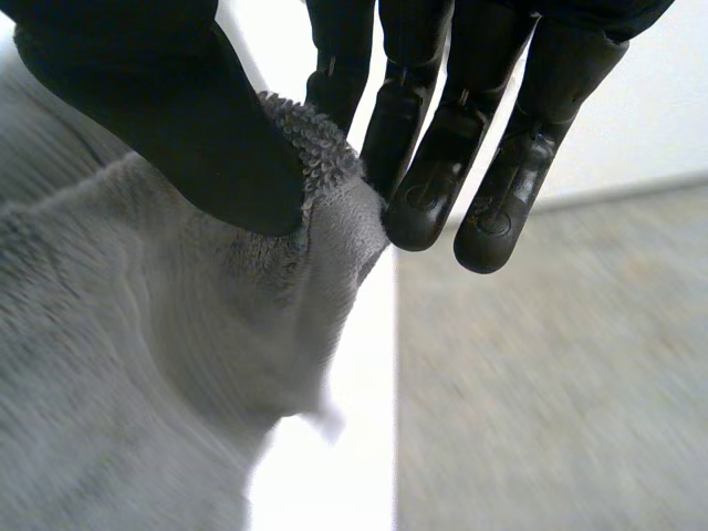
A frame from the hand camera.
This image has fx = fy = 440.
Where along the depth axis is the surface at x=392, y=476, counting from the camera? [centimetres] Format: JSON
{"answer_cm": 60.4}
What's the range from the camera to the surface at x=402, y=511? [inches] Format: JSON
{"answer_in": 23.2}
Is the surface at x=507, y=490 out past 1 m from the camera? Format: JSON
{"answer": false}
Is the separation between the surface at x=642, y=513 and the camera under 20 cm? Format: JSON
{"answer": false}
